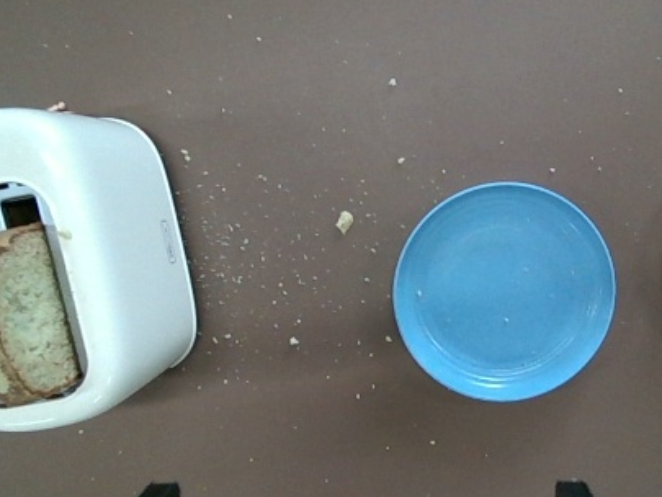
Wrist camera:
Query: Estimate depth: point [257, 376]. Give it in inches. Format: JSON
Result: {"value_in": 24.0}
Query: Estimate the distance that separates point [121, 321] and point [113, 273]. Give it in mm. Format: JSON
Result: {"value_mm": 34}
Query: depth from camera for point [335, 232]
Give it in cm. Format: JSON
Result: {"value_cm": 58.4}
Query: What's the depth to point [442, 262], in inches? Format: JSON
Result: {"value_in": 22.3}
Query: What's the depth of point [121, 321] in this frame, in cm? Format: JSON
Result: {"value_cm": 46.4}
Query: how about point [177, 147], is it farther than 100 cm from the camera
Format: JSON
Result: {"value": false}
